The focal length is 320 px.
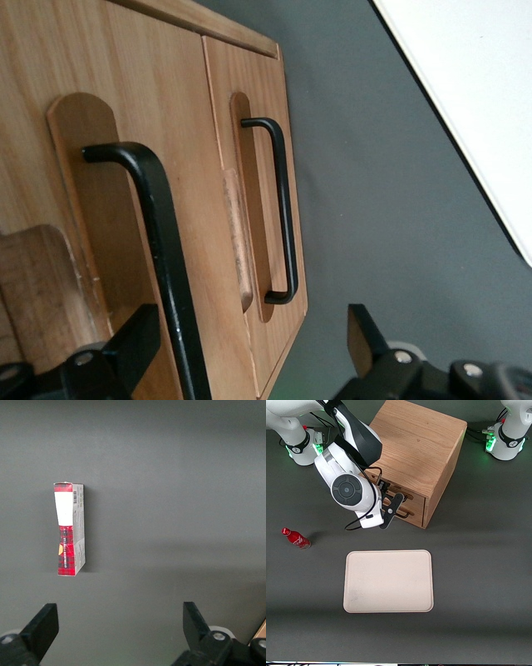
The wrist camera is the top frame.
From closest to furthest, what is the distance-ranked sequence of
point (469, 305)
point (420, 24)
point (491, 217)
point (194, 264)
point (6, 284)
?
1. point (6, 284)
2. point (194, 264)
3. point (420, 24)
4. point (491, 217)
5. point (469, 305)

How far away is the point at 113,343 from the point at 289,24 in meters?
0.354

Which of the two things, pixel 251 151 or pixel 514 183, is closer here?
pixel 251 151

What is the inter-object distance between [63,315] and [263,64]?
27.0 cm

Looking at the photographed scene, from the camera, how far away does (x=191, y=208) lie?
0.206m

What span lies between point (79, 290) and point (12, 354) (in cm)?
2.9

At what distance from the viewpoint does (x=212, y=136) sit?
22.9 cm

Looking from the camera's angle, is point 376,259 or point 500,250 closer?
point 500,250

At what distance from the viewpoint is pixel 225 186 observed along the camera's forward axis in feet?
0.815

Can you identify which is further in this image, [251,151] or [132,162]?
[251,151]

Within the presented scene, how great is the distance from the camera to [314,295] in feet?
1.440

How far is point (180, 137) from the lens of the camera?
19.6 cm

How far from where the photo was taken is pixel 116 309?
0.144m

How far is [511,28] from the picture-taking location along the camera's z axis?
0.927 ft

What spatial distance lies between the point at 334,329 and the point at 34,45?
43.9 cm

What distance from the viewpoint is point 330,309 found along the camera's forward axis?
43.6 centimetres

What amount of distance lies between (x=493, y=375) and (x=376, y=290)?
331 millimetres

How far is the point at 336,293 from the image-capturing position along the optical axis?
0.425 m

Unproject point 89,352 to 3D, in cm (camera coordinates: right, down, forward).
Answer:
(-5.8, 4.9, 10.2)

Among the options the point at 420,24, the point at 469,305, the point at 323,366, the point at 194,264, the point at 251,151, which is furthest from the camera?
the point at 323,366

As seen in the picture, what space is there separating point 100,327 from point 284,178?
0.588 ft

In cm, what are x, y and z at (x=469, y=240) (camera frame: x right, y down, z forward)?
(21.6, 4.3, 34.5)

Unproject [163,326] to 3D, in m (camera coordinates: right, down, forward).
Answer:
(-0.057, 0.068, 0.171)
